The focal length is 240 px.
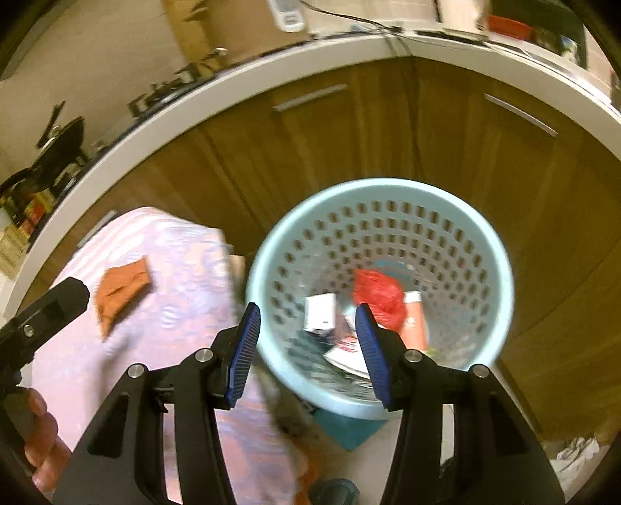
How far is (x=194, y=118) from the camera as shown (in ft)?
1.01

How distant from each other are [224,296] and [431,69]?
52.3 cm

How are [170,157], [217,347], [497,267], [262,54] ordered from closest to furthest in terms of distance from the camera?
[217,347]
[497,267]
[170,157]
[262,54]

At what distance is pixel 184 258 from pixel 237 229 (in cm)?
30.2

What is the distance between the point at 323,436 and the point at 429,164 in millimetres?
631

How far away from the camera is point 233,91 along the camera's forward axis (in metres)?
0.30

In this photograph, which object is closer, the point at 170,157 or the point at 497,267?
the point at 497,267

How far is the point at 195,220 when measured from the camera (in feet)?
1.50

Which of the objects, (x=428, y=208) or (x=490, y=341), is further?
(x=428, y=208)

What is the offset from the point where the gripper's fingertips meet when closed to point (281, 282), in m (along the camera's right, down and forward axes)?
(-0.035, -0.001, 0.153)

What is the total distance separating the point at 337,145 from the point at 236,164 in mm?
212

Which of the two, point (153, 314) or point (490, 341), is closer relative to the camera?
point (490, 341)

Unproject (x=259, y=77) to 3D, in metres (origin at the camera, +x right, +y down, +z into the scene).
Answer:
(-0.081, -0.281, 0.303)

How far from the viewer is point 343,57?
0.32 metres

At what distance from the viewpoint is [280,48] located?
0.40 m

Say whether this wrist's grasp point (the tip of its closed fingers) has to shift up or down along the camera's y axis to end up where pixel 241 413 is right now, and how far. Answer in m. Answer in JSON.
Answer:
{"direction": "down", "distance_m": 0.083}

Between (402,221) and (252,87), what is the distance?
31.4 centimetres

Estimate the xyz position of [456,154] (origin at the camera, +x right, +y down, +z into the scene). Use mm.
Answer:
(321, -214, 420)

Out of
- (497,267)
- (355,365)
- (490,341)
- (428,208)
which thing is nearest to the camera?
(490,341)

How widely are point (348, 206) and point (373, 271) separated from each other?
5.26 inches

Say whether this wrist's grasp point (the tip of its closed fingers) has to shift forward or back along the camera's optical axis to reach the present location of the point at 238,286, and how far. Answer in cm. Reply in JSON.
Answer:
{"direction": "forward", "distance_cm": 10.8}

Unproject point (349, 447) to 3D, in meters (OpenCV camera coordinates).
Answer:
(0.068, 0.336, 0.308)

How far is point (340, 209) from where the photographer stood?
314 mm

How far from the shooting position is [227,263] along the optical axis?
0.23 meters

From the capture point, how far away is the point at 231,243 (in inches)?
21.22

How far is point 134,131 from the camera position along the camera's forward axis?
299 millimetres

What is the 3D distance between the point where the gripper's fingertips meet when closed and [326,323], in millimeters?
190
